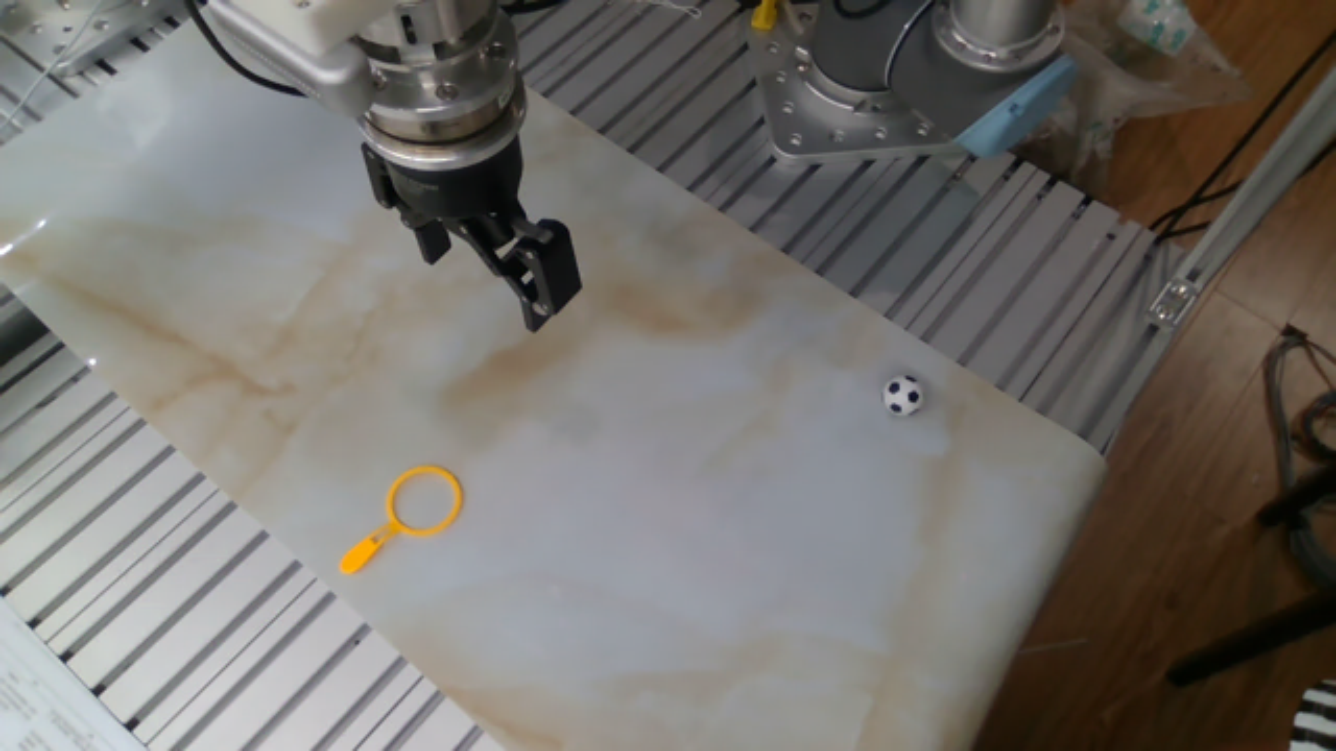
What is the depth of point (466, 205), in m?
0.52
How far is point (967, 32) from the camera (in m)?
0.82
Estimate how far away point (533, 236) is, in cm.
53.9
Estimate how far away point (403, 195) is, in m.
0.53
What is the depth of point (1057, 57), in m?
0.84
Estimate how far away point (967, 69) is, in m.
0.84
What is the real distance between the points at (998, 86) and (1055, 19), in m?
0.07
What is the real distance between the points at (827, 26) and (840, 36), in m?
0.02
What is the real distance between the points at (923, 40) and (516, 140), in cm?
51.4
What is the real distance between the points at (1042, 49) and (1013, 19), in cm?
5.3
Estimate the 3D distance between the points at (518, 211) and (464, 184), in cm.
5.0
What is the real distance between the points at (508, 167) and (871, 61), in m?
0.54
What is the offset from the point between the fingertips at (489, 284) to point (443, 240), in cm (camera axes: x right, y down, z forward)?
-3.2, -3.0, 0.7
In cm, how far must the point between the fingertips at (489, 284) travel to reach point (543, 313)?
6.1
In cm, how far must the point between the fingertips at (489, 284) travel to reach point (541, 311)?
6.2
